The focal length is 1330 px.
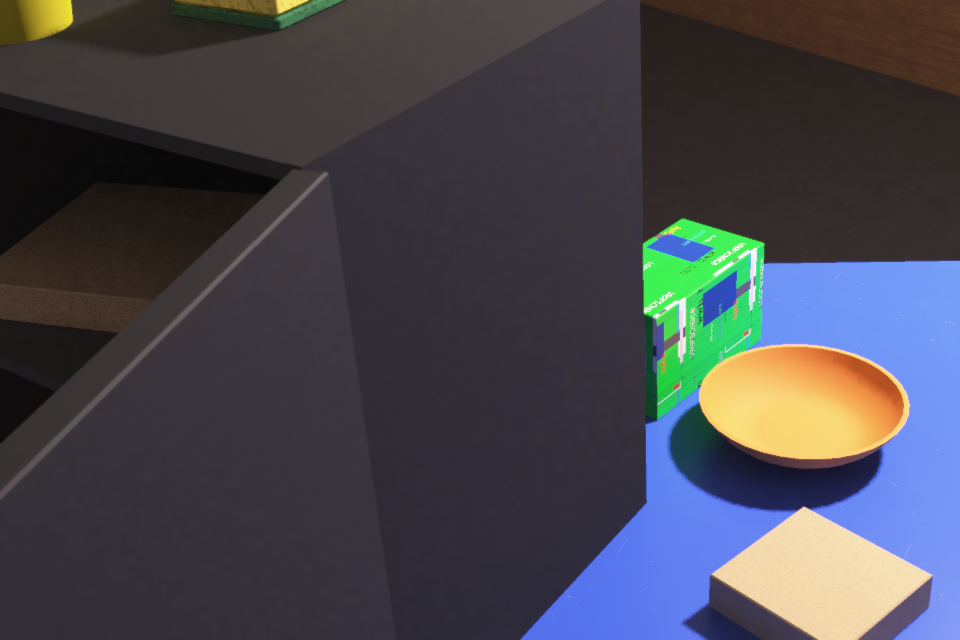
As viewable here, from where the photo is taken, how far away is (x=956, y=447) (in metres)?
0.790

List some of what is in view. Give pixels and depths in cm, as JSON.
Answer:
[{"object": "bowl", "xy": [803, 405], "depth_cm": 83.1}]

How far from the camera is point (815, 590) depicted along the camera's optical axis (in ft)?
2.172

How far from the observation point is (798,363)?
84.6 centimetres

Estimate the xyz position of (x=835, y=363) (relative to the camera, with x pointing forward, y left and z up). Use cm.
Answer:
(83.9, -22.5, -2.7)

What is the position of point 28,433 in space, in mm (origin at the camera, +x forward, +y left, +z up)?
(328, 111, -28)

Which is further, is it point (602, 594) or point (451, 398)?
point (602, 594)

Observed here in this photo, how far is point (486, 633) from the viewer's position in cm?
64.8

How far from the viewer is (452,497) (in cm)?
59.1

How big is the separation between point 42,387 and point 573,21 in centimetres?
42.0

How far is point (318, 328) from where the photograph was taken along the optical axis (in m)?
0.459

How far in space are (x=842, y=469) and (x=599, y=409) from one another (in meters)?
0.182

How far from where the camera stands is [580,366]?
0.659 metres

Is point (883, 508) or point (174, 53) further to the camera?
point (883, 508)

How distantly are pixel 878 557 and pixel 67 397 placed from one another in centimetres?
47.0

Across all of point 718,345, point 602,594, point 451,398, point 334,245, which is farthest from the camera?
point 718,345

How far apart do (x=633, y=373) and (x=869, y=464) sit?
17.3 cm

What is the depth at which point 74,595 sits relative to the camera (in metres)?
0.338
